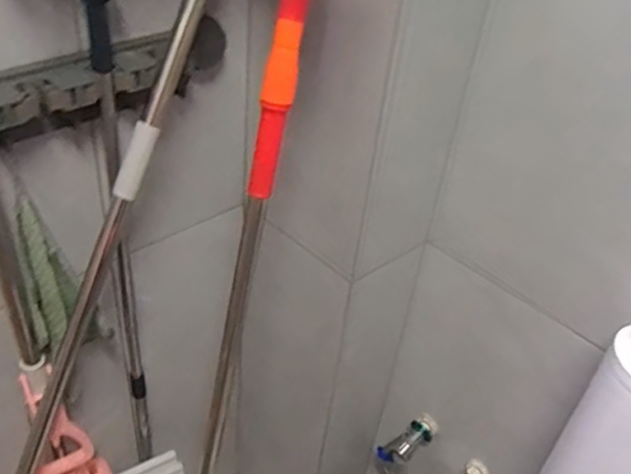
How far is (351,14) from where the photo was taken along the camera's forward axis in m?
0.760

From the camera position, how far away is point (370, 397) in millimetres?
1184

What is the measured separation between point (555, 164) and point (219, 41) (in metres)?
0.440

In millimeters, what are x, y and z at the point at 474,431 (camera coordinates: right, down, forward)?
(267, 338, 1115)

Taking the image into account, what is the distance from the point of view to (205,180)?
0.952 metres

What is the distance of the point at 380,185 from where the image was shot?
32.67 inches

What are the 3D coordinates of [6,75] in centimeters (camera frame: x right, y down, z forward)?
(-32.3, -16.5, 66.0)

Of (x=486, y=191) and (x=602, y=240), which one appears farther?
(x=486, y=191)

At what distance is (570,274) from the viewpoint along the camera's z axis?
0.831 meters

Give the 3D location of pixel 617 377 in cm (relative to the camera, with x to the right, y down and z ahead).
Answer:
(32.9, 15.8, 73.4)

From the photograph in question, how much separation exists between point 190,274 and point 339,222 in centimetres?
37.6

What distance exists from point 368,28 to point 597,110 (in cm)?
28.3

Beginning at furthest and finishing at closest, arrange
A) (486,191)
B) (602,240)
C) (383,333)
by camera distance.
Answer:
(383,333) > (486,191) > (602,240)

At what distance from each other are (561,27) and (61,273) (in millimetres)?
665

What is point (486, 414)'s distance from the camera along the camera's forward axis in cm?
107.4

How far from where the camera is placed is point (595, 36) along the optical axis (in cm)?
77.0

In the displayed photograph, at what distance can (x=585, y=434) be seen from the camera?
79.9 cm

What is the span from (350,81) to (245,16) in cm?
19.3

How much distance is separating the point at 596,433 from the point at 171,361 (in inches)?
27.69

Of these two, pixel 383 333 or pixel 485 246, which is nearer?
pixel 485 246

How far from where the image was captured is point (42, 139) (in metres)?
0.738

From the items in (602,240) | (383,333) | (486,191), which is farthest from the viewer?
(383,333)
